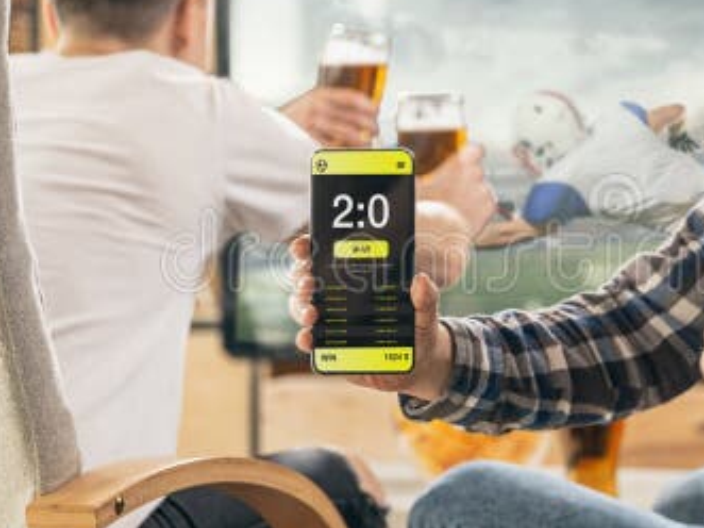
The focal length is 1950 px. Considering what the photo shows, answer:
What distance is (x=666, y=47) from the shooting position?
11.0ft

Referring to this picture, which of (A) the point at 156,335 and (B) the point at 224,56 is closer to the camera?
(A) the point at 156,335

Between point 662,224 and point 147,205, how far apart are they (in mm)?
1259

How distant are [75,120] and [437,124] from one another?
567 millimetres

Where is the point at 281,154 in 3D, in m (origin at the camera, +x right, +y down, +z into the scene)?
(-0.08, -0.13, 2.28)

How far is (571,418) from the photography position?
188 cm

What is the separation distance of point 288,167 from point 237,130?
80 millimetres

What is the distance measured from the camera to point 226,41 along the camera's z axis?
363 cm

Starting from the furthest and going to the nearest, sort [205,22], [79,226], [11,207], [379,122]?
1. [379,122]
2. [205,22]
3. [79,226]
4. [11,207]

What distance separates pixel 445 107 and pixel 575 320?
0.70 m

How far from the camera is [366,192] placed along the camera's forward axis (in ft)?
5.41

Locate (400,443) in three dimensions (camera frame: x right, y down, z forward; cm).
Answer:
(9, 34, 369)

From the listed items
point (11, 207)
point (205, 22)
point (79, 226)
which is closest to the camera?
point (11, 207)

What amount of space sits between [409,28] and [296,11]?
8.7 inches

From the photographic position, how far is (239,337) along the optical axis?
368 centimetres

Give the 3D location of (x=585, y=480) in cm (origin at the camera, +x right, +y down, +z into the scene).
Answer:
(32, 29, 263)

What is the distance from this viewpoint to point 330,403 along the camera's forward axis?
379 cm

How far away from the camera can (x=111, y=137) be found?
6.99ft

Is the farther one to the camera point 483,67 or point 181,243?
point 483,67

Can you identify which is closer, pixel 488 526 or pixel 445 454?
pixel 488 526

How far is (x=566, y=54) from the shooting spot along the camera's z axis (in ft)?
11.2

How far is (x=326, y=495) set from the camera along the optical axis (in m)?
2.12

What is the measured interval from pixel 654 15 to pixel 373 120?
0.79 metres
